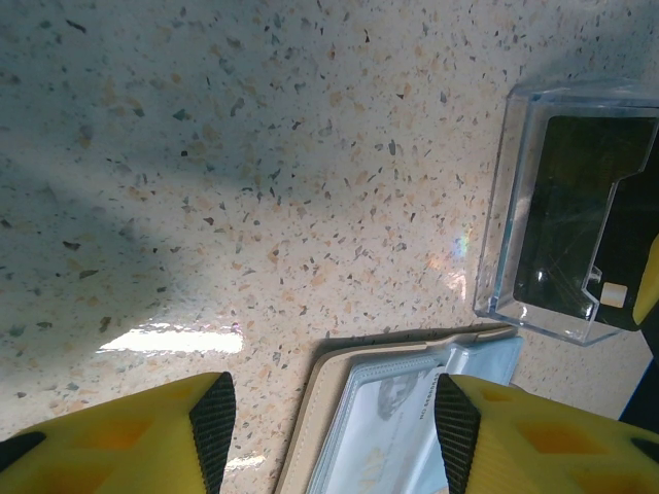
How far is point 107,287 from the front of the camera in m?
0.095

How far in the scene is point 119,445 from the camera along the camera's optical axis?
0.070 m

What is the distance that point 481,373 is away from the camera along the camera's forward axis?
0.209 meters

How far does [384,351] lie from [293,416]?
0.043 metres

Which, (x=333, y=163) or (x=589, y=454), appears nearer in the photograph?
(x=589, y=454)

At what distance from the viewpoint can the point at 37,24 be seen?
72 millimetres

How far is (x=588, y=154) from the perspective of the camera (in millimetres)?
160

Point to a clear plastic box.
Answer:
(498, 206)

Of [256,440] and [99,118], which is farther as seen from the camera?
[256,440]

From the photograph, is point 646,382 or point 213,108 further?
point 646,382

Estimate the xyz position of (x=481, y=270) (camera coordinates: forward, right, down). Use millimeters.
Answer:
(190, 72, 11)

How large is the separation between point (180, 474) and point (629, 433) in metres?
0.071

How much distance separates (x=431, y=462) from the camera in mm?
208

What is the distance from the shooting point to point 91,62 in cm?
7.8

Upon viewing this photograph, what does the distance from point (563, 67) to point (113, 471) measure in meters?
0.205

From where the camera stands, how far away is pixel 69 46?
0.075 m

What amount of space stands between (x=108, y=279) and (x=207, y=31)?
0.200ft

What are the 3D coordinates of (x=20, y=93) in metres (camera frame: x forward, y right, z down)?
(0.073, -0.057, -0.028)
